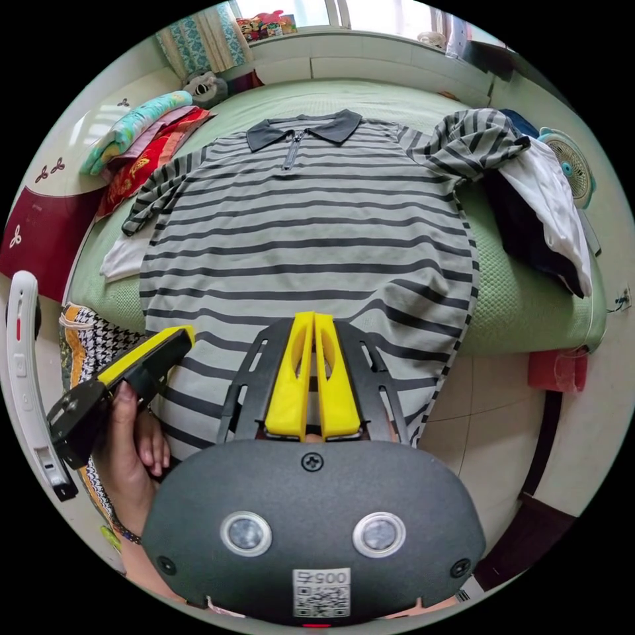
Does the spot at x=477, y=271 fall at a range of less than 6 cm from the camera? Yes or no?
no
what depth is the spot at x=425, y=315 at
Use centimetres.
15.5 cm
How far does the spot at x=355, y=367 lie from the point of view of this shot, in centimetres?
8.1 cm
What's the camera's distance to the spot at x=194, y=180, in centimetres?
23.4 cm
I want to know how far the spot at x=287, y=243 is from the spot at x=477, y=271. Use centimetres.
21.8 cm
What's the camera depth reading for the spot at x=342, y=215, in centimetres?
19.4 cm
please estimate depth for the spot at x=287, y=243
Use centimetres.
19.6 cm
